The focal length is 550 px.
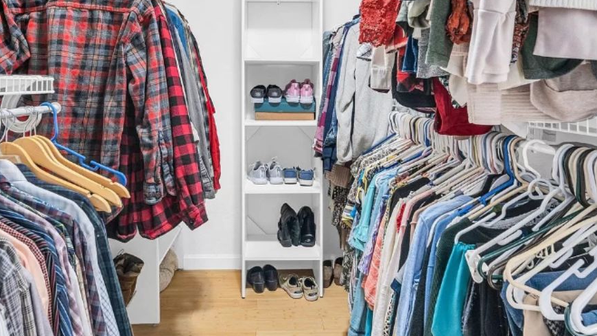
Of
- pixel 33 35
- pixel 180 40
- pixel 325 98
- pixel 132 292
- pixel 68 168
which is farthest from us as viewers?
pixel 325 98

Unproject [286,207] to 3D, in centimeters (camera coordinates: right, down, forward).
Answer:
(-7, 23, 327)

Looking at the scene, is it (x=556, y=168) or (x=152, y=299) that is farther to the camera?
(x=152, y=299)

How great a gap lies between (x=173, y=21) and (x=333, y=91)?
1.00 m

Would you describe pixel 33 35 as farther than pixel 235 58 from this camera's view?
No

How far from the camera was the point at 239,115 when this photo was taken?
3.31 metres

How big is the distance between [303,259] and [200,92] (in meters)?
1.31

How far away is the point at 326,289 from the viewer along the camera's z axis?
3100mm

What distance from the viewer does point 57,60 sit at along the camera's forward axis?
5.11 ft

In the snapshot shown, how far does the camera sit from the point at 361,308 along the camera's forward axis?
1.75 m

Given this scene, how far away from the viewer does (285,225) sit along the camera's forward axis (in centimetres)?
316

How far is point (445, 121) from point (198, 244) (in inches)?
90.7

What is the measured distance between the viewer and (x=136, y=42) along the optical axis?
1.59 meters

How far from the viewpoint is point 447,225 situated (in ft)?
3.75

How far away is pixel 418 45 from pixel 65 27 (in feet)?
3.35

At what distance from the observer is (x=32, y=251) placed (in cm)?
83

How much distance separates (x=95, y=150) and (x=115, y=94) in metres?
0.19

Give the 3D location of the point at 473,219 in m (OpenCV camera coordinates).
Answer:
(0.34, 0.10, 1.10)

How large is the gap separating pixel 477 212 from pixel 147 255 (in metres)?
1.56

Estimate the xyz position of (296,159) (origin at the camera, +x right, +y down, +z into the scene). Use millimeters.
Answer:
(-12, -56, 3375)

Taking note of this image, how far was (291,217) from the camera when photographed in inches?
125

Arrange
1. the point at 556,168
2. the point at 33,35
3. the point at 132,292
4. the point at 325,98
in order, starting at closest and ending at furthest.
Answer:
the point at 556,168 < the point at 33,35 < the point at 132,292 < the point at 325,98
